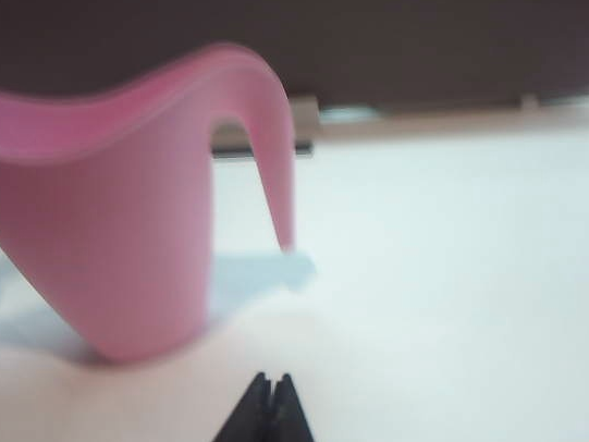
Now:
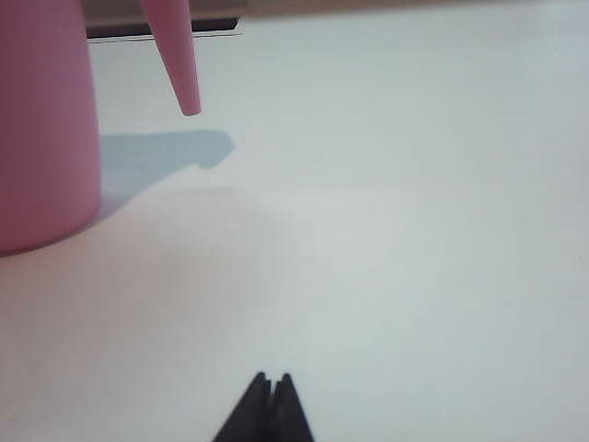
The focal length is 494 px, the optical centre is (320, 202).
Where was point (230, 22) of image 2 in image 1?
[307, 144]
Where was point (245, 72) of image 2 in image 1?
[323, 195]
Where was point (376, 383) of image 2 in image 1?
out of view
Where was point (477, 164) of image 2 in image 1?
[540, 300]
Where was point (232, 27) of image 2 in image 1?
[310, 150]
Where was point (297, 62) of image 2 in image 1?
[369, 187]
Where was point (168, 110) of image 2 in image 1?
[258, 230]
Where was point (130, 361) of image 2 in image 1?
out of view
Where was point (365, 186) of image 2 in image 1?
[436, 316]
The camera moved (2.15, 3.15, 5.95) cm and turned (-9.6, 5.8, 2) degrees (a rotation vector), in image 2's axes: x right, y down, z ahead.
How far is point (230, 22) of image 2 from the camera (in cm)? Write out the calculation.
Match in image 1: (307, 144)
Lens distortion: small
Without the rotation = (307, 144) rotated by (9.6, -5.8, -2) degrees = (252, 58)
Shift in y = 58 − 22 = 36 px
Pixels from centre = 58 − 202 = -144 px
Depth = (focal length × move down − pixels from centre × move ahead) / shift = (494 × 3.15 − (-144) × 5.95) / 36 = (1556.1 − (-856.8)) / 36 = 2412.9 / 36 = 67.0 cm
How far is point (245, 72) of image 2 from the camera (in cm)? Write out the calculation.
Match in image 1: (323, 195)
Lens distortion: small
Without the rotation = (323, 195) rotated by (9.6, -5.8, -2) degrees = (271, 112)
Shift in y = 112 − 72 = 40 px
Pixels from centre = 112 − 202 = -90 px
Depth = (focal length × move down − pixels from centre × move ahead) / shift = (494 × 3.15 − (-90) × 5.95) / 40 = (1556.1 − (-535.5)) / 40 = 2091.6 / 40 = 52.3 cm
